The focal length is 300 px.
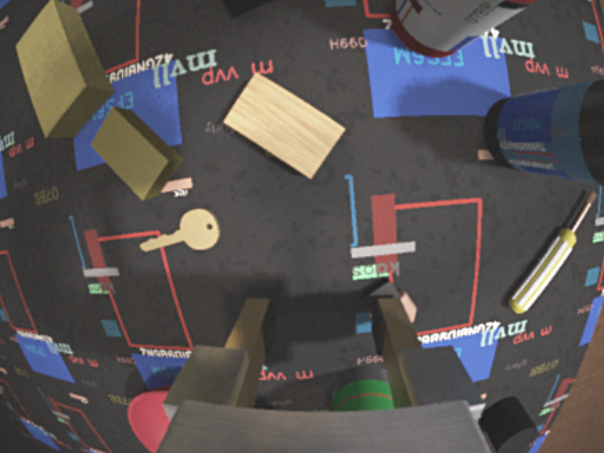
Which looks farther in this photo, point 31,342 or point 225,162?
point 31,342

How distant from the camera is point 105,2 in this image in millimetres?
137

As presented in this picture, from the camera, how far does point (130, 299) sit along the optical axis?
0.621 feet

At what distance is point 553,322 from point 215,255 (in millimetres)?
260

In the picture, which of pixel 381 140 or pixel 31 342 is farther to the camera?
pixel 31 342

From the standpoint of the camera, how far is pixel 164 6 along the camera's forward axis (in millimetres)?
139

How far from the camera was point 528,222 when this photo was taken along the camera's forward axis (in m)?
0.16

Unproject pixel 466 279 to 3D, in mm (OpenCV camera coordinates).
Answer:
(104, 33, 170)

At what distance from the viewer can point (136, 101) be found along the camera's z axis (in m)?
0.15

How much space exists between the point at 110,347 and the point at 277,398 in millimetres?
145

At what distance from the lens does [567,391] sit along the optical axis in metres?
0.19

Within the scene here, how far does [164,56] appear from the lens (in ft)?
0.48

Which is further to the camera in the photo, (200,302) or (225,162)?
(200,302)

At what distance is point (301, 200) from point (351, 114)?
54 millimetres

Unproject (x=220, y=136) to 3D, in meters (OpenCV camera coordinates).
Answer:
(-0.045, -0.050, 0.158)

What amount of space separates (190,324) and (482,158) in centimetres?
21.4

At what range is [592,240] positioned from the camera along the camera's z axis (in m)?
0.16
